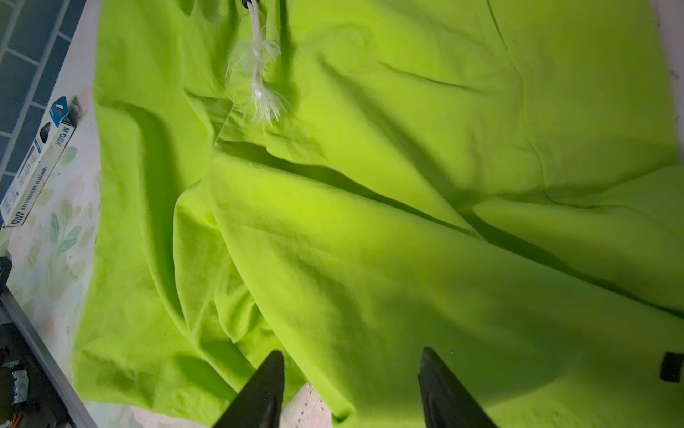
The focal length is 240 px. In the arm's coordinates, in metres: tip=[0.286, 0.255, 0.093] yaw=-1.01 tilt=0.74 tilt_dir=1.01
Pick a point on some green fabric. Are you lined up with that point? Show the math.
Green fabric: at (452, 207)
Where the gripper would land, going straight down: (374, 334)
Error right in the picture ≈ 0.046 m
Error up in the picture ≈ 0.068 m
Picture right, in the arm's axes = (cos(yaw), sin(yaw)) = (cos(-1.01), sin(-1.01)) = (0.532, -0.847)
Picture up, in the arm's axes = (-sin(yaw), cos(yaw)) = (0.847, 0.532)
Move = error right × picture right + error up × picture up = 0.046 × (0.532, -0.847) + 0.068 × (0.847, 0.532) = (0.082, -0.003) m
Goal = tip + move = (0.286, 0.255) + (0.082, -0.003) = (0.368, 0.252) m
Length of the move = √(0.082² + (-0.003)²) = 0.082 m
Lined up (within 0.02 m)? 0.082 ≥ 0.02, so no
